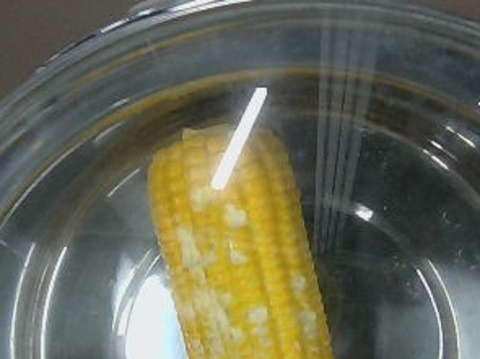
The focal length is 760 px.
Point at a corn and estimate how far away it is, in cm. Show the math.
Location: (233, 242)
Edges: (167, 270), (306, 240)
Size in pixels = sqrt((306 - 167)**2 + (270 - 240)**2) = 142 px
Physical size ~ 4.7 cm
Distance from the camera = focal length * physical size / size in pixels = 760 * 4.7 / 142 = 25.2 cm
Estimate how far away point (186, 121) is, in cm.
23.4
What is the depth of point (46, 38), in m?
0.331
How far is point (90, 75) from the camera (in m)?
0.206
